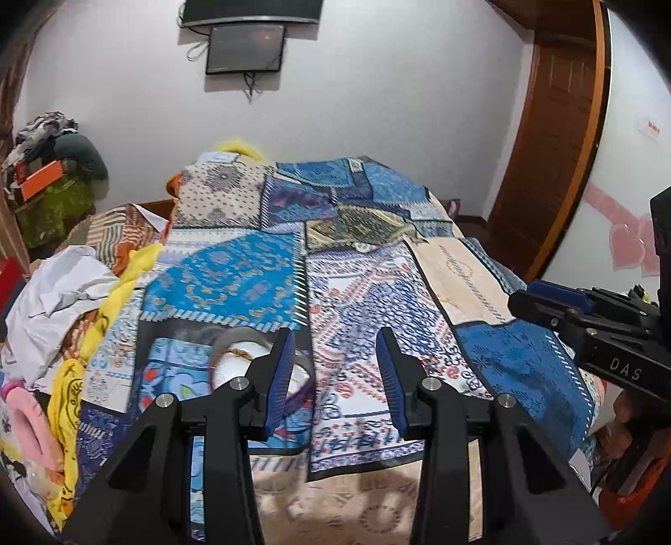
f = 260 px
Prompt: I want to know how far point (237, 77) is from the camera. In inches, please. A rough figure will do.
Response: Approximately 40 inches.

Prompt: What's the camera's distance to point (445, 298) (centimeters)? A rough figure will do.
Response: 31 centimeters from the camera.

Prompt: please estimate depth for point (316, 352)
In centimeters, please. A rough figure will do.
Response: Somewhere near 27 centimeters.

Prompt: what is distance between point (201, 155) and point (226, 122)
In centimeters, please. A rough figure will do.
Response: About 68 centimeters apart.

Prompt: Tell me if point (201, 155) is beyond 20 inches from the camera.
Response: Yes.

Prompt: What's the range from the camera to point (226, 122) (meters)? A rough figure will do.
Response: I'd estimate 1.15 meters.

